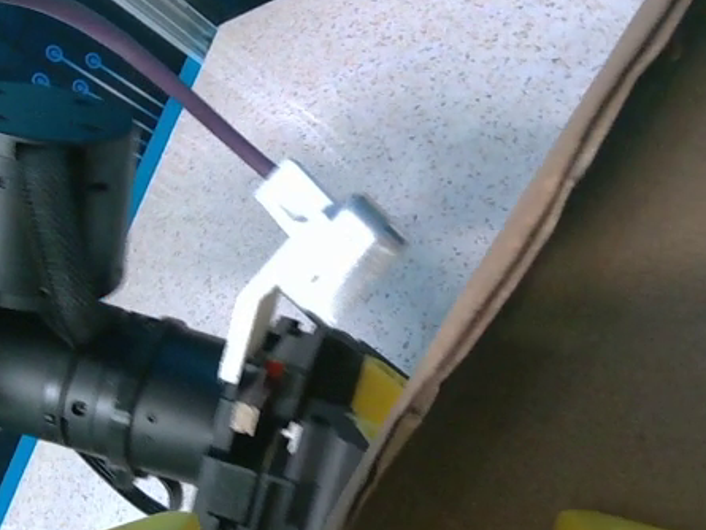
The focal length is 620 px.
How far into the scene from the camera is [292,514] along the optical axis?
0.616 feet

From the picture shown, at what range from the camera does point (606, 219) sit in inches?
4.03

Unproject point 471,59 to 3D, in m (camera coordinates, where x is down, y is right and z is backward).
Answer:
(-0.134, 0.078, -0.415)

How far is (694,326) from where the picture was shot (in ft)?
0.340

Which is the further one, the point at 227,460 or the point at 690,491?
the point at 227,460

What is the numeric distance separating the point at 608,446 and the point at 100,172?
160 mm

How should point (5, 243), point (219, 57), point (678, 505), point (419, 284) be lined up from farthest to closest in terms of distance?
point (219, 57), point (419, 284), point (5, 243), point (678, 505)

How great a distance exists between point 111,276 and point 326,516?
0.106 m

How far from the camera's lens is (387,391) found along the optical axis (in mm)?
254

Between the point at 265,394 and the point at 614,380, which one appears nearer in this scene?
the point at 614,380

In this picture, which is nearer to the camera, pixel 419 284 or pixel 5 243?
pixel 5 243

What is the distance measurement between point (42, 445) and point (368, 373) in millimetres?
517

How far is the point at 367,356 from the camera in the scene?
262 mm

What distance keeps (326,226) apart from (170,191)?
50.7 centimetres

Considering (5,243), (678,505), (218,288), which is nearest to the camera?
(678,505)

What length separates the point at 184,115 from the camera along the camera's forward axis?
731 millimetres

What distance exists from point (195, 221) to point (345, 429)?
0.445 meters

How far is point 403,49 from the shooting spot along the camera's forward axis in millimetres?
476

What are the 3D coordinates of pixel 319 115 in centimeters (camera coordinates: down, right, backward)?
(-12.2, -2.7, -52.0)

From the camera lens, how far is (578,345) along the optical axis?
10.3 cm

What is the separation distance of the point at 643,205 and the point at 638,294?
15 millimetres

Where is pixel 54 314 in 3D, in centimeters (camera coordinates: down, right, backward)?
(1.7, -9.8, -20.4)

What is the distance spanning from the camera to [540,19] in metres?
0.386
